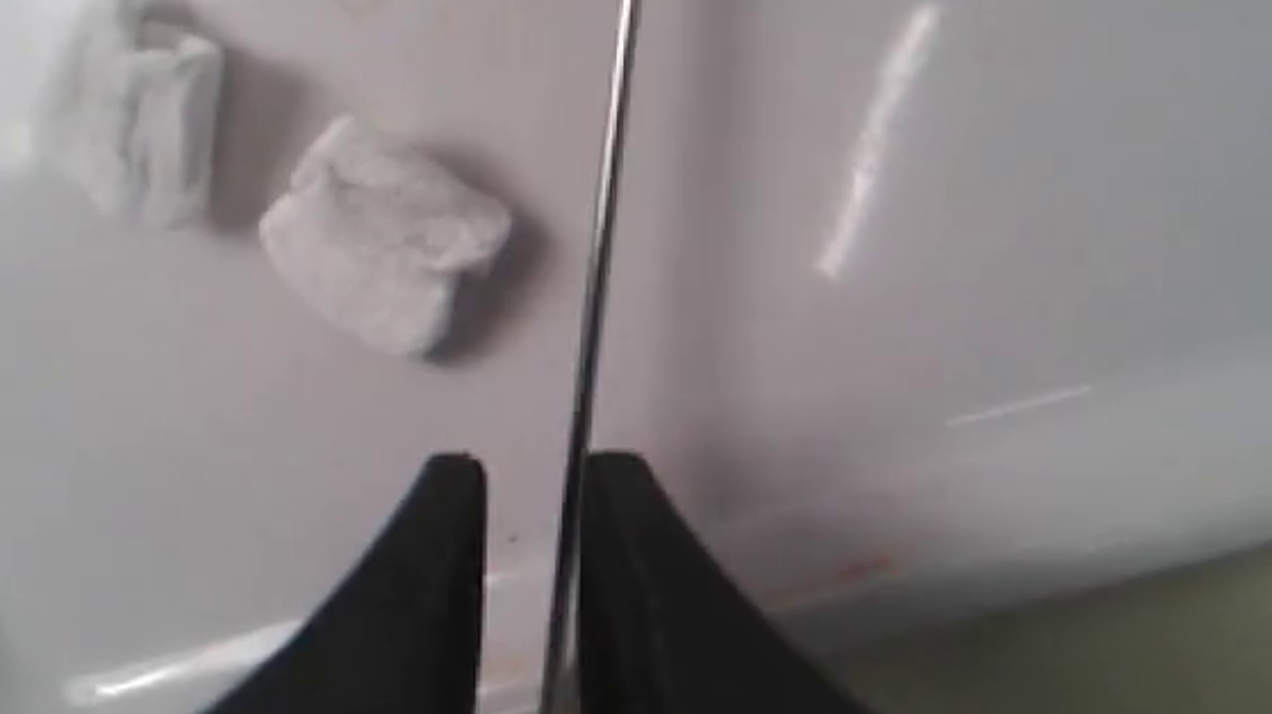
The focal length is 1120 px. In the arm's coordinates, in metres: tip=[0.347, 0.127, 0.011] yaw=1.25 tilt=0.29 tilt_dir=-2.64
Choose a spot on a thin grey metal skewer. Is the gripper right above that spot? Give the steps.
Thin grey metal skewer: at (626, 62)
Spot straight below the gripper: (574, 459)
Gap right in the picture ≈ 0.004 m
Gap up in the picture ≈ 0.050 m
Picture right, in the arm's axes = (cos(yaw), sin(yaw)) = (cos(1.25), sin(1.25)) = (0.315, 0.949)
Picture up, in the arm's axes = (-sin(yaw), cos(yaw)) = (-0.949, 0.315)
Move = gap right × picture right + gap up × picture up = 0.004 × (0.315, 0.949) + 0.050 × (-0.949, 0.315) = (-0.046, 0.020) m
Target = tip + move = (0.347, 0.127) + (-0.046, 0.020) = (0.301, 0.147) m
Length of the move = √((-0.046)² + 0.020²) = 0.050 m
Lined up (within 0.02 m)? 0.050 ≥ 0.02, so no
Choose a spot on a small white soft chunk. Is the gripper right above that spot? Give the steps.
Small white soft chunk: at (374, 233)
Spot straight below the gripper: (574, 459)
Gap right in the picture ≈ -0.025 m
Gap up in the picture ≈ 0.028 m
Picture right, in the arm's axes = (cos(yaw), sin(yaw)) = (cos(1.25), sin(1.25)) = (0.315, 0.949)
Picture up, in the arm's axes = (-sin(yaw), cos(yaw)) = (-0.949, 0.315)
Move = gap right × picture right + gap up × picture up = -0.025 × (0.315, 0.949) + 0.028 × (-0.949, 0.315) = (-0.034, -0.015) m
Target = tip + move = (0.347, 0.127) + (-0.034, -0.015) = (0.313, 0.112) m
Length of the move = √((-0.034)² + (-0.015)²) = 0.037 m
Lined up (within 0.02 m)? 0.037 ≥ 0.02, so no
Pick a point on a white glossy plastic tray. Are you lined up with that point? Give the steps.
White glossy plastic tray: at (940, 358)
Spot straight below the gripper: (574, 459)
Gap right in the picture ≈ 0.043 m
Gap up in the picture ≈ 0.015 m
Picture right, in the arm's axes = (cos(yaw), sin(yaw)) = (cos(1.25), sin(1.25)) = (0.315, 0.949)
Picture up, in the arm's axes = (-sin(yaw), cos(yaw)) = (-0.949, 0.315)
Move = gap right × picture right + gap up × picture up = 0.043 × (0.315, 0.949) + 0.015 × (-0.949, 0.315) = (-0.001, 0.046) m
Target = tip + move = (0.347, 0.127) + (-0.001, 0.046) = (0.346, 0.173) m
Length of the move = √((-0.001)² + 0.046²) = 0.046 m
Lined up (within 0.02 m)? 0.046 ≥ 0.02, so no
